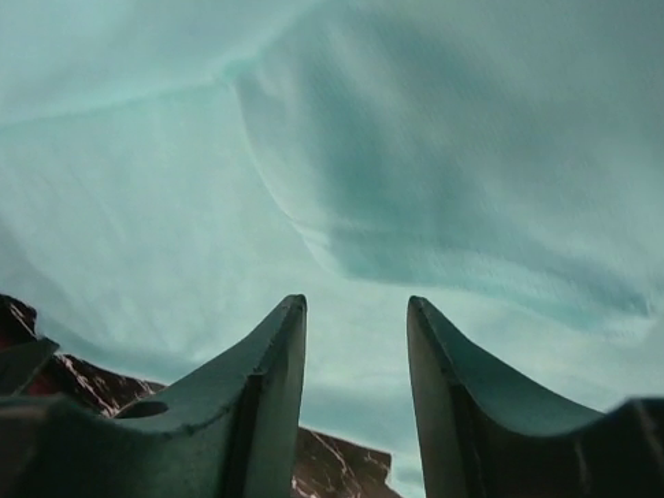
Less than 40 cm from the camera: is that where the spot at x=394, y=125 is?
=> yes
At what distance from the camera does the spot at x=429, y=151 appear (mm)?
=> Depth: 175 mm.
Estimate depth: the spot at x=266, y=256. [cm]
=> It's 26.0 cm away.
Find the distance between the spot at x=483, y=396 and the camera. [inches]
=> I'd estimate 3.1 in.
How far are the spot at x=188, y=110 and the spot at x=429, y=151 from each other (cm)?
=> Around 10.5 cm.
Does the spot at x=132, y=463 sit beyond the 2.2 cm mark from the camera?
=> yes
